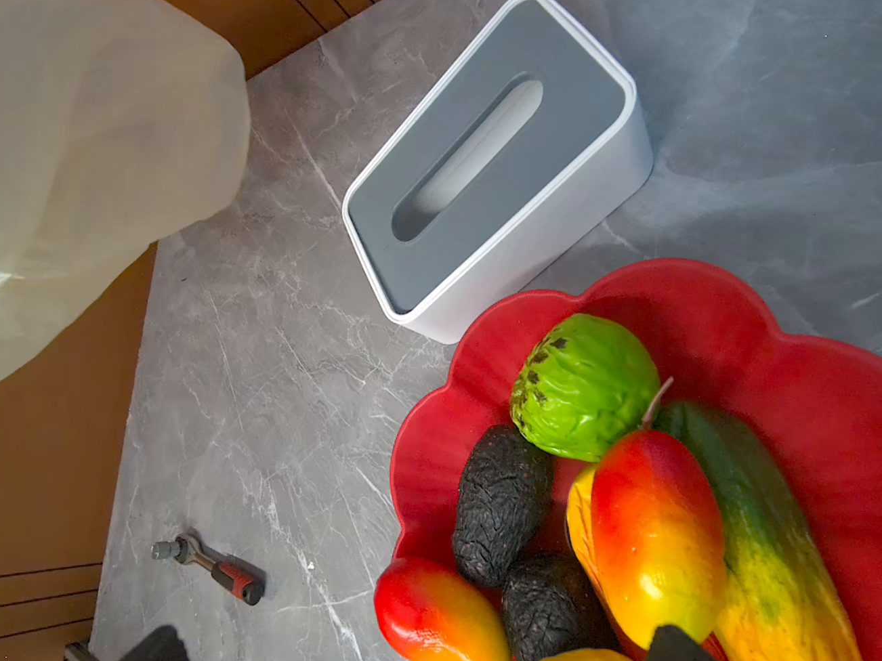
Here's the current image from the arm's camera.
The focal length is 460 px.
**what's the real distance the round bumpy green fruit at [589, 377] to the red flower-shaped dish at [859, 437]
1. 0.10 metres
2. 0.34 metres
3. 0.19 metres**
1. 0.10 metres

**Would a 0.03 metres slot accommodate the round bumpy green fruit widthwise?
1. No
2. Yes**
1. No

